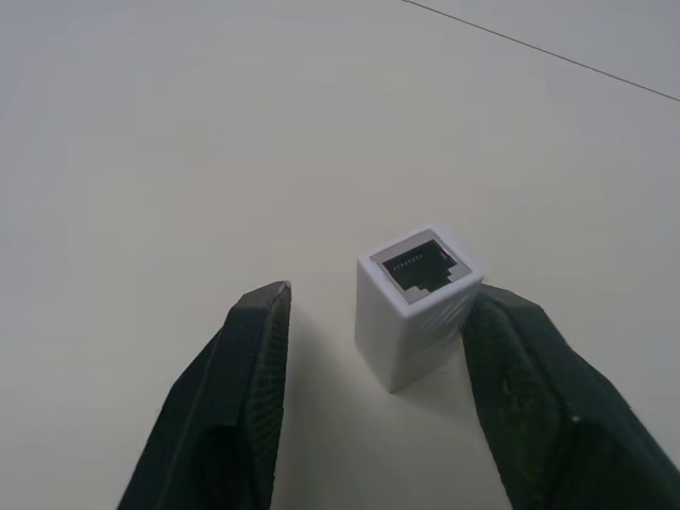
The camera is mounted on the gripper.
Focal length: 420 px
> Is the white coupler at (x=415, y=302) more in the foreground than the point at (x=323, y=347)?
yep
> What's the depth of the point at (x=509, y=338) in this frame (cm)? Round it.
7 centimetres
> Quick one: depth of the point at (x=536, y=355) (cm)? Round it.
7 centimetres
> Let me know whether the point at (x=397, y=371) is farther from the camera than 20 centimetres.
nope
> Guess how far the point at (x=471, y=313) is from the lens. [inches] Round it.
4 inches
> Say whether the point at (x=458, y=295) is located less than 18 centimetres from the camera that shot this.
yep
